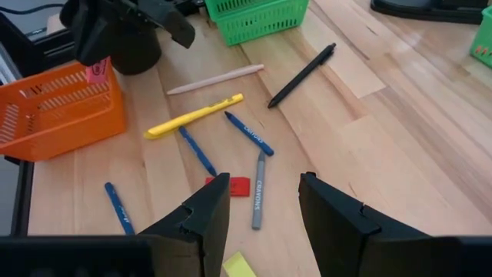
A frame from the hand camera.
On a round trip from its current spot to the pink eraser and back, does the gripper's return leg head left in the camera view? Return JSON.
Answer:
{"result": "no"}
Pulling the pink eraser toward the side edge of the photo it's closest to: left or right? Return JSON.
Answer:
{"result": "left"}
